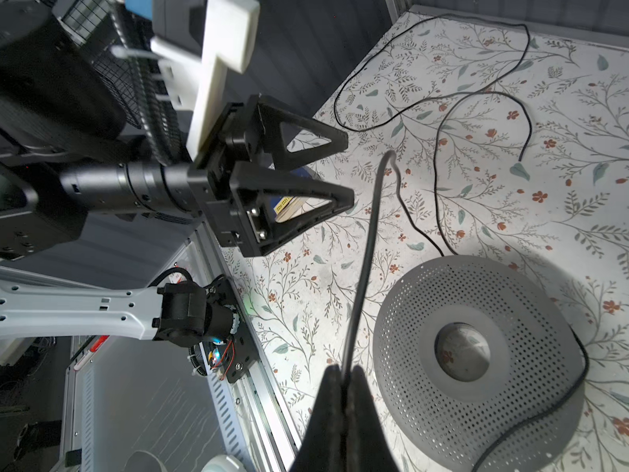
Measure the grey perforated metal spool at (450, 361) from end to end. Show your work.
True size ≈ 19.7 cm
Edge pixels: (389, 410), (541, 291)
Apparent size = √((541 − 389)² + (410 − 291)²) = 193 px
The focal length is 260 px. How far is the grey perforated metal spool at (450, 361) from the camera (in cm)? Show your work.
Distance = focal length × true size / apparent size = 260 × 19.7 / 193 = 26.5 cm
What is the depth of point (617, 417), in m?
0.257
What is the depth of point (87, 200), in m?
0.196
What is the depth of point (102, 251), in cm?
61.6
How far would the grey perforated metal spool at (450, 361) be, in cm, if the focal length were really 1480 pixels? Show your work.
Distance = focal length × true size / apparent size = 1480 × 19.7 / 193 = 151.1 cm
